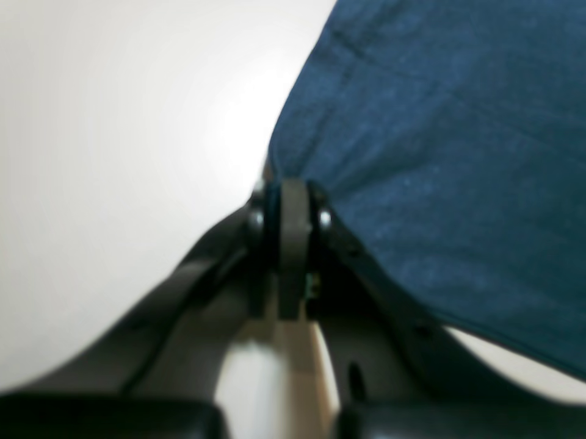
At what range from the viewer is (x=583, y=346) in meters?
0.14

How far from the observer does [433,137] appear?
0.15 meters

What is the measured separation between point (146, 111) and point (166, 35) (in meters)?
0.04

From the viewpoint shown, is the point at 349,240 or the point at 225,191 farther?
the point at 225,191

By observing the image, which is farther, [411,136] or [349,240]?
[411,136]

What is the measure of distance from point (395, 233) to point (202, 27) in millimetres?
124

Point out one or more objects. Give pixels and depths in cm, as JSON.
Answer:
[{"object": "T-shirt", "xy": [493, 153], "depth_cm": 15.7}]

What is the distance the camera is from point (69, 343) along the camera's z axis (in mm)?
111

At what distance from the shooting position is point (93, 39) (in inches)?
5.62

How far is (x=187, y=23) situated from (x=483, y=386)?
0.547 ft

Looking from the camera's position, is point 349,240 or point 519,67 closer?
point 349,240

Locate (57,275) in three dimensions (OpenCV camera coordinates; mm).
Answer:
(-86, 20, 116)

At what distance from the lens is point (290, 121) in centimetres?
14.2

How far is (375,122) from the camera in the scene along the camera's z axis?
150mm

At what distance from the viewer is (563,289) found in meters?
0.14

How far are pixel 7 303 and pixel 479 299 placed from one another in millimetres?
182

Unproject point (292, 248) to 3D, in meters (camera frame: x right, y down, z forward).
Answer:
(0.000, 0.009, 0.100)

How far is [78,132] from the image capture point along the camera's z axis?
0.426 feet
